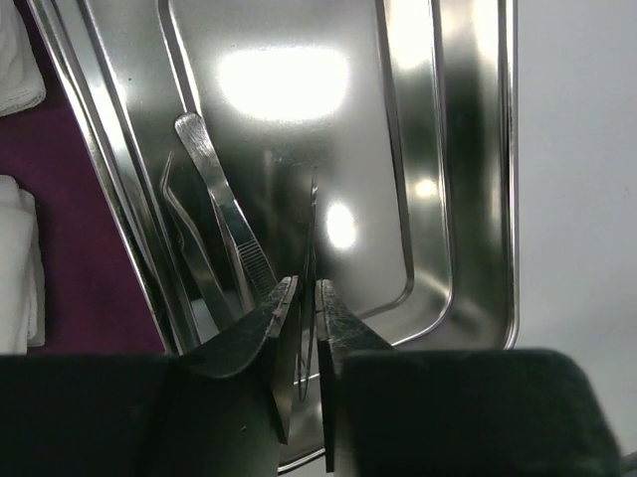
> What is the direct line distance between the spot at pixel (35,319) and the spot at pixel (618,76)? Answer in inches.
They're about 12.8 in apart.
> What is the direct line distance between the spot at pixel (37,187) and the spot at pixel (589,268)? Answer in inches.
They're about 12.6 in apart.
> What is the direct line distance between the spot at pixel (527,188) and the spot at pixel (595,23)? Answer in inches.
They're about 3.8 in apart.
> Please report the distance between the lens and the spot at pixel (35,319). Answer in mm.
Estimated at 152 mm.
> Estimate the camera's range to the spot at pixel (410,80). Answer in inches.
It's roughly 7.3 in from the lens.
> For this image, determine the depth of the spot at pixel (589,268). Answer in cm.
26.5 cm from the camera.
